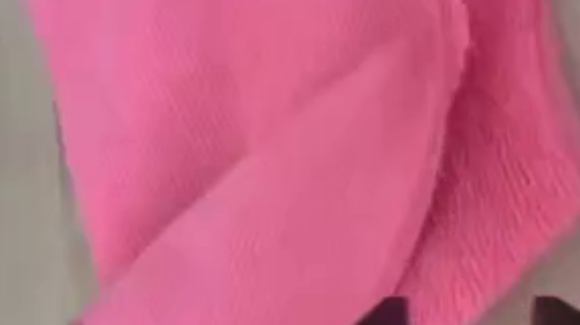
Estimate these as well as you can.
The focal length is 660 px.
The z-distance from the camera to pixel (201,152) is 7.3 inches.
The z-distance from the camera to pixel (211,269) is 6.9 inches.
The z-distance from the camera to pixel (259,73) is 7.0 inches.
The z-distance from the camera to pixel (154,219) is 7.6 inches.
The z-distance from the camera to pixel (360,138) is 6.2 inches.
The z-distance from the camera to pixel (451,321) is 6.0 inches.
